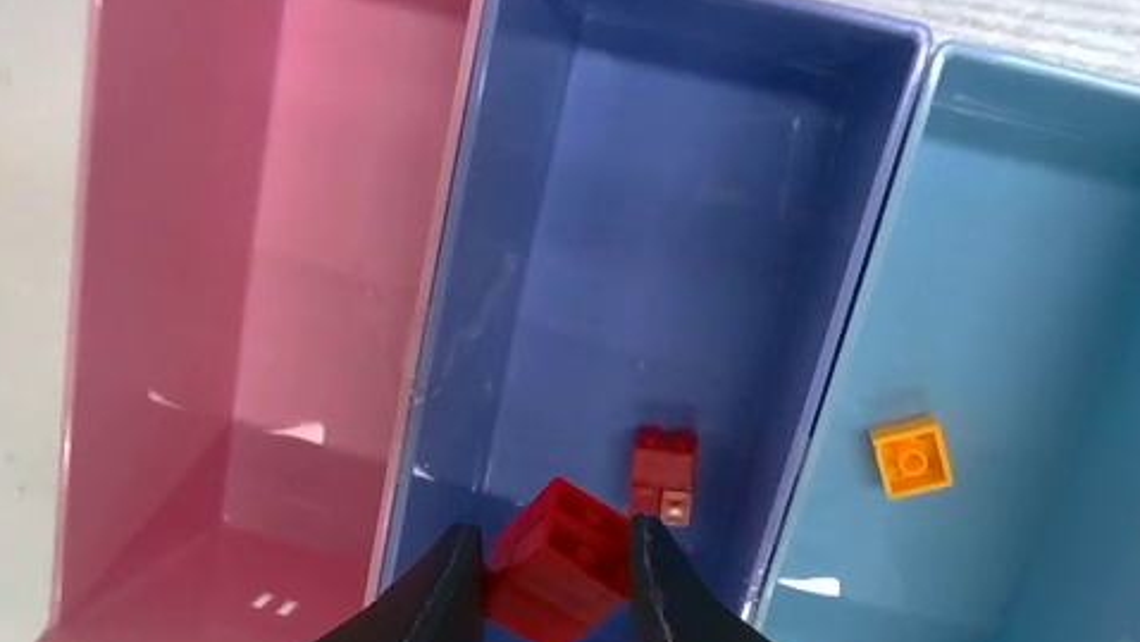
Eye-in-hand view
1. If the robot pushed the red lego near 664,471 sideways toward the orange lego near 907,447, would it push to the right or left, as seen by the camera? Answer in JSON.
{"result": "right"}
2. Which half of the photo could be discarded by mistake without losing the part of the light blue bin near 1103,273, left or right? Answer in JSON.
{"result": "left"}
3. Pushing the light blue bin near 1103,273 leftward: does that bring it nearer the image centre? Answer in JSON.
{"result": "yes"}
